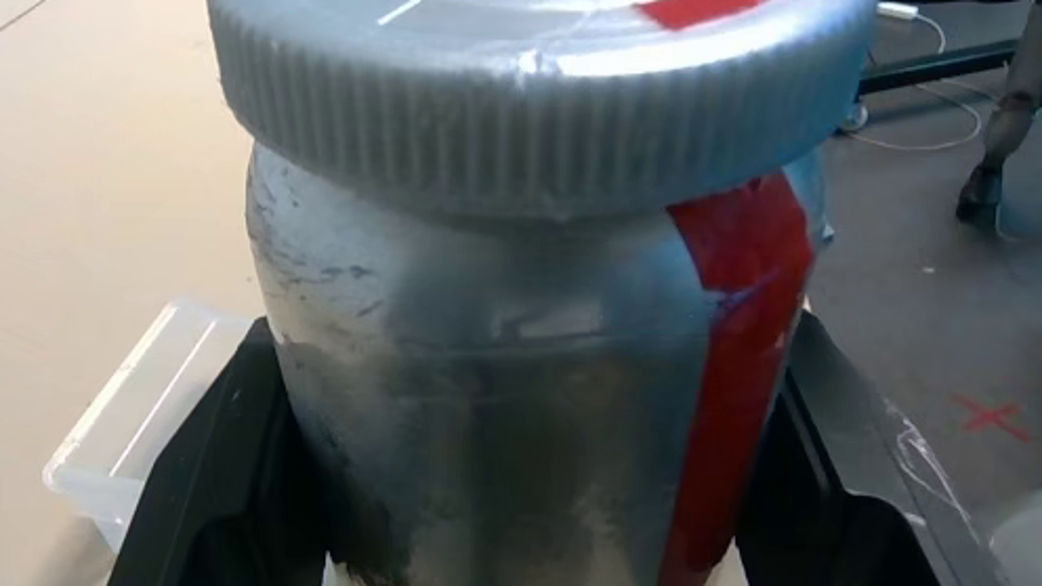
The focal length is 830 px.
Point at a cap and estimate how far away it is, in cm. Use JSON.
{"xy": [519, 38], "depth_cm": 6.5}
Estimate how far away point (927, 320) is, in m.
1.305
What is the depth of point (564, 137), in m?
0.063
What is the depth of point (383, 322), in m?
0.077
